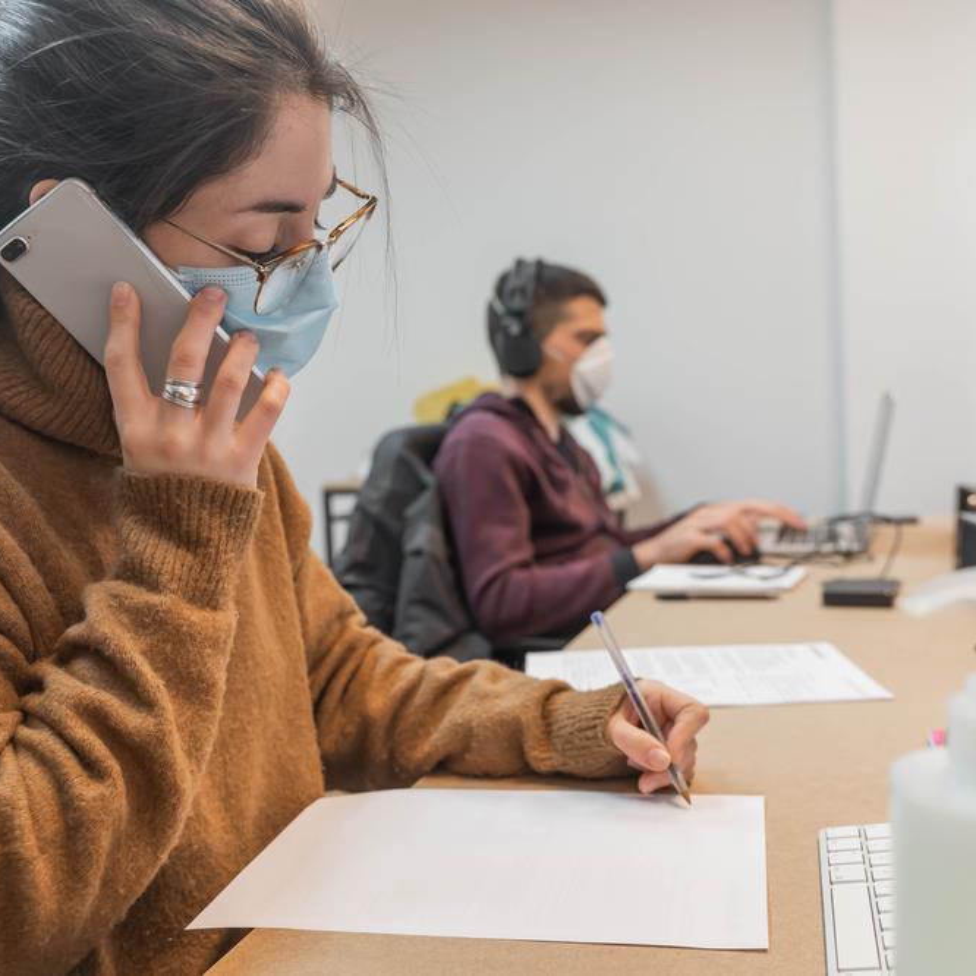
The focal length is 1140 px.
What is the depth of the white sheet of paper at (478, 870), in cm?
68.8
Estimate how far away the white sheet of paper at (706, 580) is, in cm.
183.9
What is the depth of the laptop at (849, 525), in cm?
239.3
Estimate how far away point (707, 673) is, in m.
1.203
